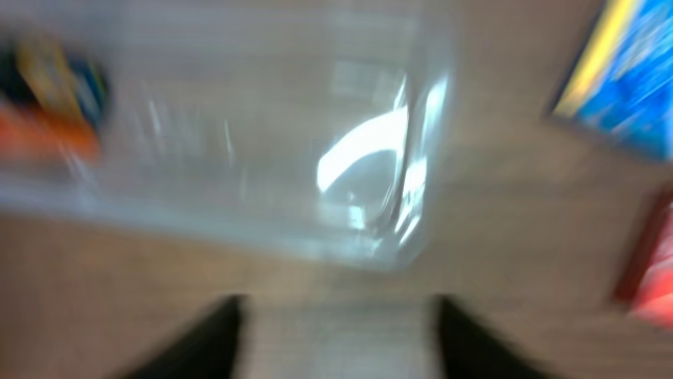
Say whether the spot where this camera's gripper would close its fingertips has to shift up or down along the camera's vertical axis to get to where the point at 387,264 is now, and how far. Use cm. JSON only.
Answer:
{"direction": "down", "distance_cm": 2.5}

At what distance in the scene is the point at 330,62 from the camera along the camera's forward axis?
0.277 m

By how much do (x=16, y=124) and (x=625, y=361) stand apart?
18.16 inches

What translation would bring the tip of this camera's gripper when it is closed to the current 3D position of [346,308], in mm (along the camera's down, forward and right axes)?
(61, 175, 11)

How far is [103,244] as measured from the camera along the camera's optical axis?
30.1 centimetres

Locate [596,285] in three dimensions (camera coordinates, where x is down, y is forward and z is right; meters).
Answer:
(0.071, 0.244, 0.190)

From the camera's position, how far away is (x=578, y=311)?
245 millimetres

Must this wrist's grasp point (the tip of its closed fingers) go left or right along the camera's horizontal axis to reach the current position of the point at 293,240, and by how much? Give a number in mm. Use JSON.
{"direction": "left", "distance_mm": 32}

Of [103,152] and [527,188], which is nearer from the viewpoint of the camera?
[527,188]

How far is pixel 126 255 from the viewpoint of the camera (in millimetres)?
298

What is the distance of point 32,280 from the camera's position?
1.020ft

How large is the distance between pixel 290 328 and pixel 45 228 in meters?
0.245

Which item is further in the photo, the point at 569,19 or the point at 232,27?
the point at 232,27

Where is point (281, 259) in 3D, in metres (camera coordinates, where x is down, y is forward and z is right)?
(0.058, 0.278, -0.042)

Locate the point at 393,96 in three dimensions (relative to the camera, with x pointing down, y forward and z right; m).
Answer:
(-0.072, 0.269, 0.048)

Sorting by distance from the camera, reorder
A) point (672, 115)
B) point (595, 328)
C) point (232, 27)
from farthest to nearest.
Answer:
point (232, 27)
point (595, 328)
point (672, 115)

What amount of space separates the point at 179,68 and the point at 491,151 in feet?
0.878

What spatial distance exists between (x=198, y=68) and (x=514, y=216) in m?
0.283

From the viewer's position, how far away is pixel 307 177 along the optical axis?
27.7 cm

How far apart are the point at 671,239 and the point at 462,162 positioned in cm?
13.3

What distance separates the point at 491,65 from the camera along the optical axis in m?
0.259

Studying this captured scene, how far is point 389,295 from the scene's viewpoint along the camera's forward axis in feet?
0.869

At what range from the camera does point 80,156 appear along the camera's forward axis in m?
0.307

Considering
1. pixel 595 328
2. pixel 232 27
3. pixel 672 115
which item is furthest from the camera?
pixel 232 27

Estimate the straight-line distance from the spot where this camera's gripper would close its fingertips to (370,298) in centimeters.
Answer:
18.2

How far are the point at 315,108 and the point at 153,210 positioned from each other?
0.166m
